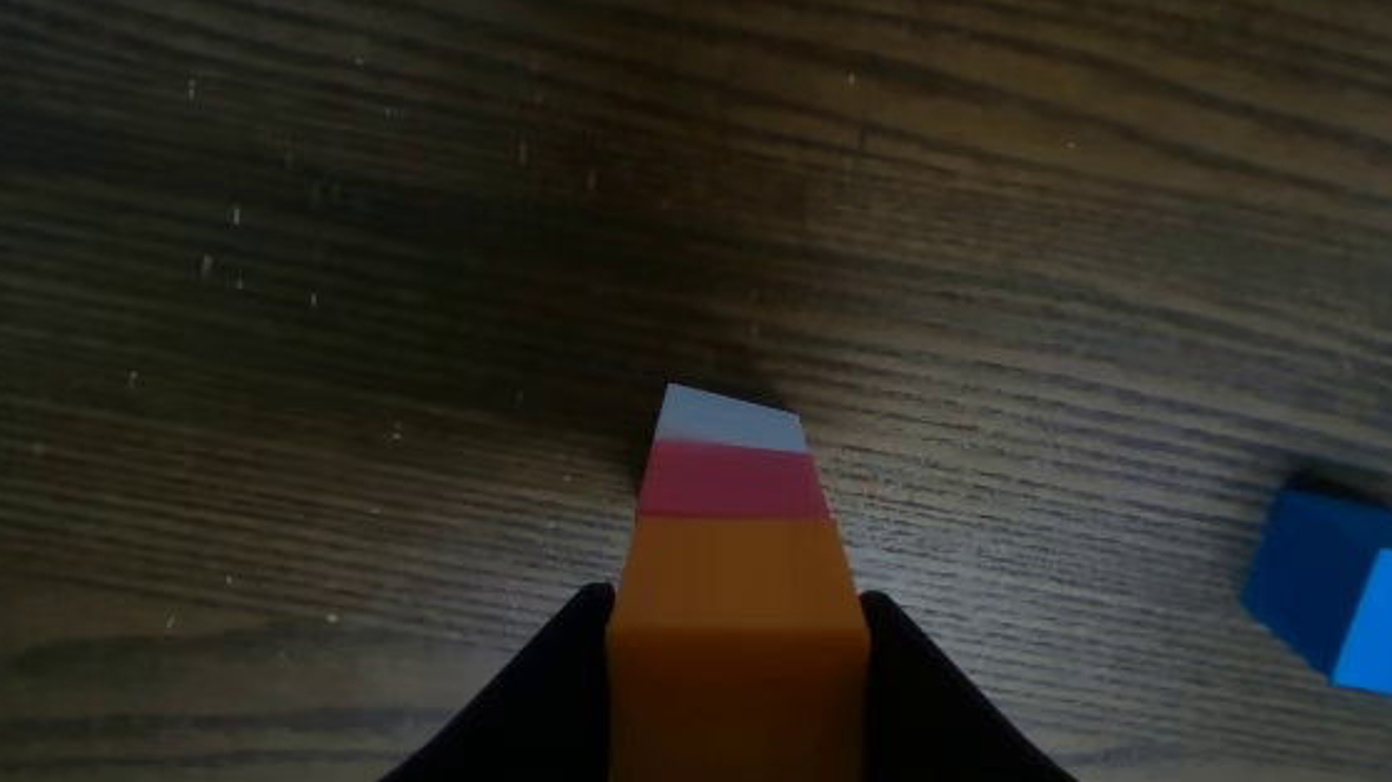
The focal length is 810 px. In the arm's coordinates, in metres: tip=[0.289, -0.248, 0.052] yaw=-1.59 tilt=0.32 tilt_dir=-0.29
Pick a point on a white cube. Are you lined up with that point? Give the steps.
White cube: pixel (730, 419)
Spot straight below the gripper: (726, 639)
Error right in the image: about 0.003 m
Error up in the image: about 0.014 m
Image right, in the arm's axes = (cos(yaw), sin(yaw)) = (cos(-1.59), sin(-1.59)) = (-0.019, -1.000)
Image up, in the arm's axes = (-sin(yaw), cos(yaw)) = (1.000, -0.019)
Move = error right * image right + error up * image up = 0.003 * (-0.019, -1.000) + 0.014 * (1.000, -0.019) = (0.014, -0.003) m
Goal = tip + move = (0.289, -0.248) + (0.014, -0.003) = (0.303, -0.251) m
Length of the move = sqrt(0.014^2 + (-0.003)^2) = 0.014 m
Lined up (within 0.02 m)? 0.014 < 0.02, so yes
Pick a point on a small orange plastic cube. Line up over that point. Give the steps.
Small orange plastic cube: pixel (730, 601)
Spot straight below the gripper: (726, 639)
Error right in the image: about 0.001 m
Error up in the image: about 0.011 m
Image right, in the arm's axes = (cos(yaw), sin(yaw)) = (cos(-1.59), sin(-1.59)) = (-0.019, -1.000)
Image up, in the arm's axes = (-sin(yaw), cos(yaw)) = (1.000, -0.019)
Move = error right * image right + error up * image up = 0.001 * (-0.019, -1.000) + 0.011 * (1.000, -0.019) = (0.011, -0.001) m
Goal = tip + move = (0.289, -0.248) + (0.011, -0.001) = (0.300, -0.249) m
Length of the move = sqrt(0.011^2 + (-0.001)^2) = 0.011 m
Lined up to begin with (within 0.02 m)? 0.011 < 0.02, so yes
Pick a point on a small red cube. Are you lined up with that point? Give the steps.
Small red cube: pixel (730, 481)
Spot straight below the gripper: (726, 639)
Error right in the image: about 0.002 m
Error up in the image: about 0.012 m
Image right, in the arm's axes = (cos(yaw), sin(yaw)) = (cos(-1.59), sin(-1.59)) = (-0.019, -1.000)
Image up, in the arm's axes = (-sin(yaw), cos(yaw)) = (1.000, -0.019)
Move = error right * image right + error up * image up = 0.002 * (-0.019, -1.000) + 0.012 * (1.000, -0.019) = (0.012, -0.002) m
Goal = tip + move = (0.289, -0.248) + (0.012, -0.002) = (0.301, -0.250) m
Length of the move = sqrt(0.012^2 + (-0.002)^2) = 0.012 m
Lined up (within 0.02 m)? 0.012 < 0.02, so yes
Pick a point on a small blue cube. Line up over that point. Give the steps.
Small blue cube: pixel (1375, 601)
Spot straight below the gripper: (726, 639)
Error right in the image: about 0.111 m
Error up in the image: about -0.014 m (measured in the arm's xy plane; from this camera angle, the point appears above the landing spot)
Image right, in the arm's axes = (cos(yaw), sin(yaw)) = (cos(-1.59), sin(-1.59)) = (-0.019, -1.000)
Image up, in the arm's axes = (-sin(yaw), cos(yaw)) = (1.000, -0.019)
Move = error right * image right + error up * image up = 0.111 * (-0.019, -1.000) + (-0.014) * (1.000, -0.019) = (-0.016, -0.111) m
Goal = tip + move = (0.289, -0.248) + (-0.016, -0.111) = (0.273, -0.359) m
Length of the move = sqrt((-0.016)^2 + (-0.111)^2) = 0.112 m
Lined up to begin with (within 0.02 m)? 0.112 >= 0.02, so no
